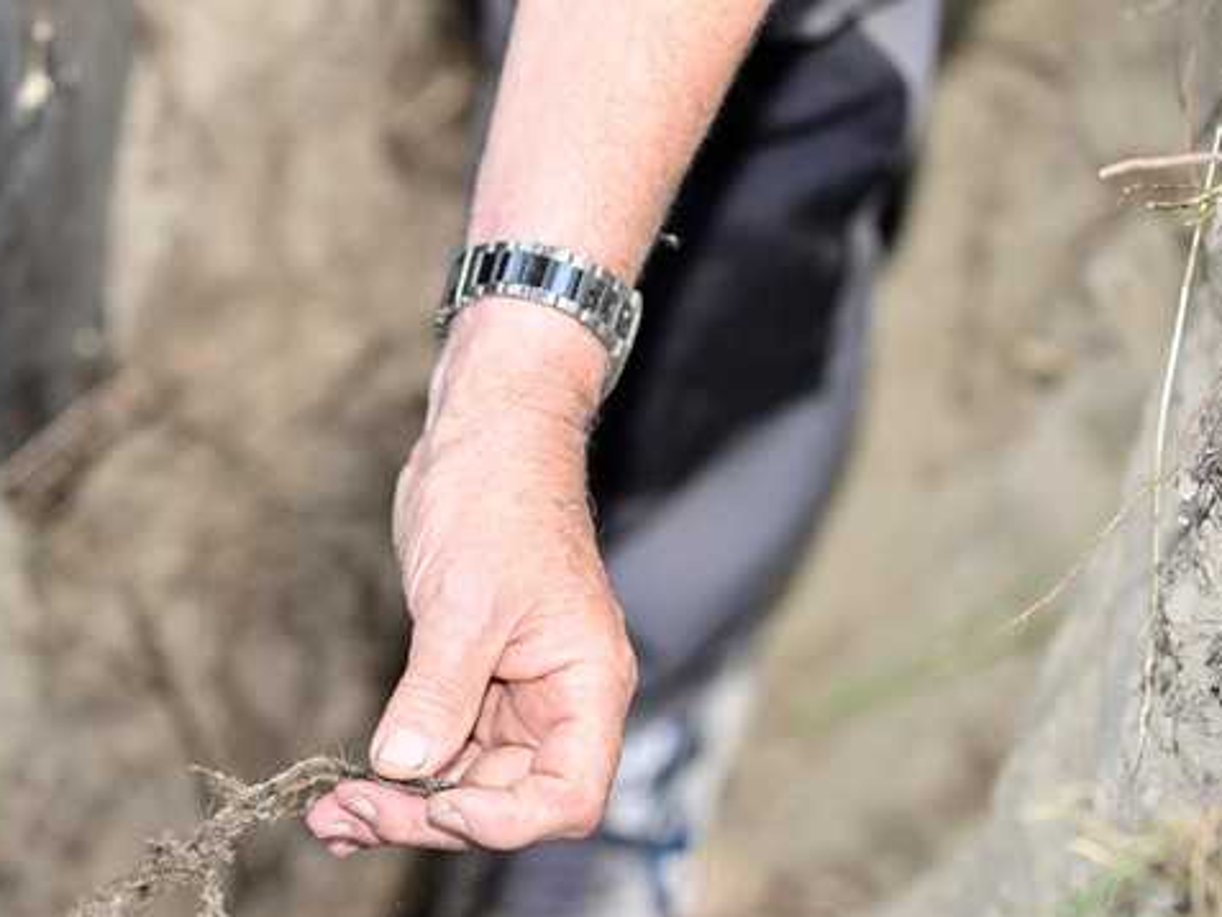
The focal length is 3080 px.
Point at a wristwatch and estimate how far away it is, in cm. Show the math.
Location: (549, 290)
Edge pixels: (452, 259), (639, 321)
Size in the image = √((639 - 452)² + (321 - 259)²) = 197 px
Actual size ≈ 6.8 cm
Distance = focal length · actual size / size in the image = 3080 · 6.8 / 197 = 106.3 cm
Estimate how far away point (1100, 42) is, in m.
1.580
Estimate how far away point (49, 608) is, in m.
1.508
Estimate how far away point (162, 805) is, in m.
1.489
